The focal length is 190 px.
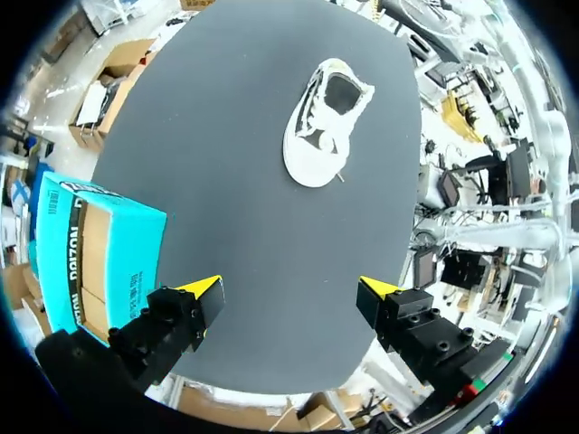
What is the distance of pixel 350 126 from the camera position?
0.816 feet

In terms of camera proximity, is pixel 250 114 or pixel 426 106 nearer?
pixel 250 114

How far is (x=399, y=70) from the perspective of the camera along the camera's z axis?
0.38 m

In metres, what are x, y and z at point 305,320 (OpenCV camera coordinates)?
(0.026, 0.200, 0.312)

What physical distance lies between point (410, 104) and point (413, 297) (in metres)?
0.53

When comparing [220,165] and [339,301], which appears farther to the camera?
[339,301]

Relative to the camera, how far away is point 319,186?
31.8 cm

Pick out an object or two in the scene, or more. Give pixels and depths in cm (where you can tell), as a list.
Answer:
- shoebox (95, 249)
- shoe (325, 122): 24.7 cm

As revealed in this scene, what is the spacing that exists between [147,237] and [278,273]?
0.21 meters

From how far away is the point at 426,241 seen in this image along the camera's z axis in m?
1.01

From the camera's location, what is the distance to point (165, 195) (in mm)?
262

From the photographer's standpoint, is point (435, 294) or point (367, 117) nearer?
point (367, 117)

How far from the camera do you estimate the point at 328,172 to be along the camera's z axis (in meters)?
0.29

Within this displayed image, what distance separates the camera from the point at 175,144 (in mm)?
266

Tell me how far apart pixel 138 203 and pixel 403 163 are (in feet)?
1.72

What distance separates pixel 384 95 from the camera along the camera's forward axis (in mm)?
359

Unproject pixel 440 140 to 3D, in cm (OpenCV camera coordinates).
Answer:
(155.7, -74.8, 144.7)

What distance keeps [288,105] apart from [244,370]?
527 mm
